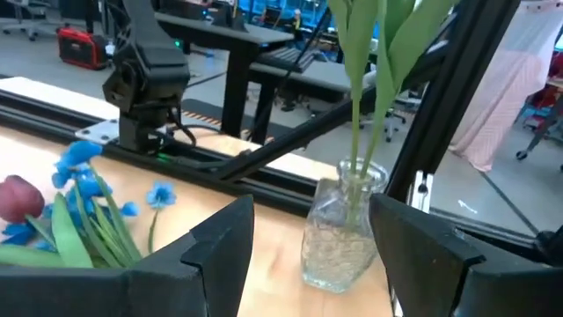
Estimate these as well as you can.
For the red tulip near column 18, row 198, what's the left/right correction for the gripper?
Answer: 0.249 meters to the left, roughly.
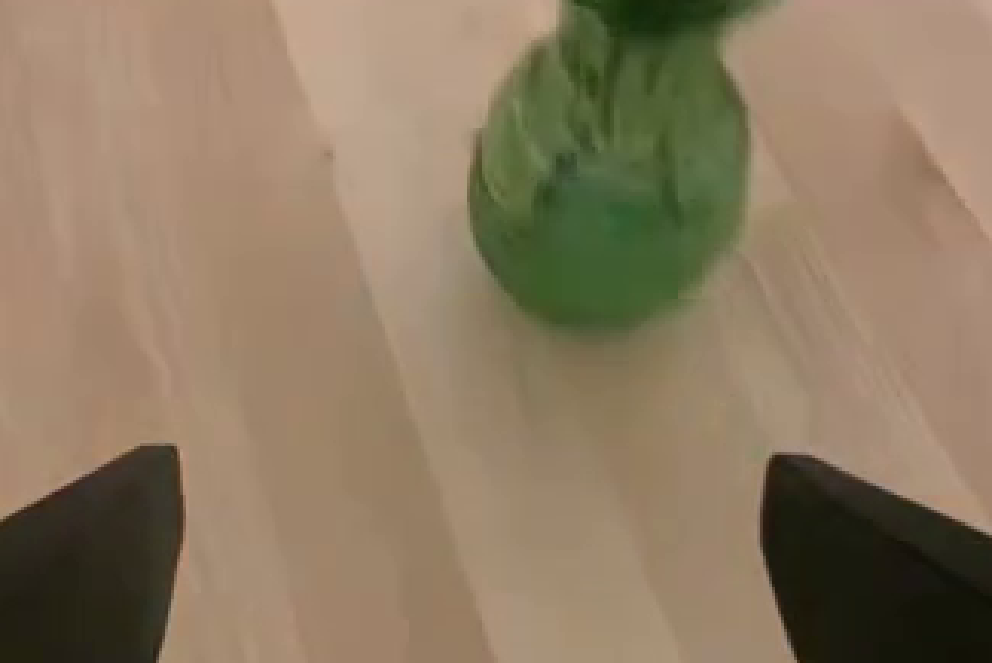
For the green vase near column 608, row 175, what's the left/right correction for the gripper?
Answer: 0.041 meters to the right, roughly.
